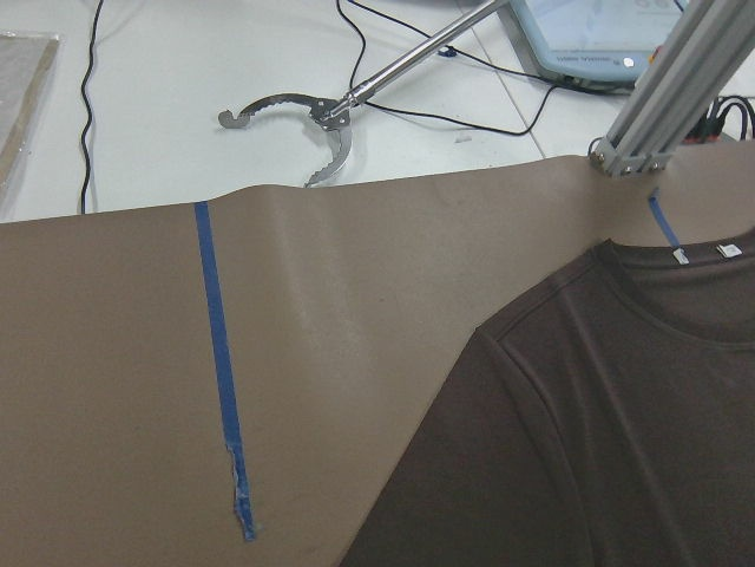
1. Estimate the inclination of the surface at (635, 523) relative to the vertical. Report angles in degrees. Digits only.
88
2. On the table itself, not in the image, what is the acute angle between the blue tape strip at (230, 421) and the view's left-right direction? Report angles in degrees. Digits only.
75
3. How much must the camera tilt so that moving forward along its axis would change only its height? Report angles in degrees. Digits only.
33
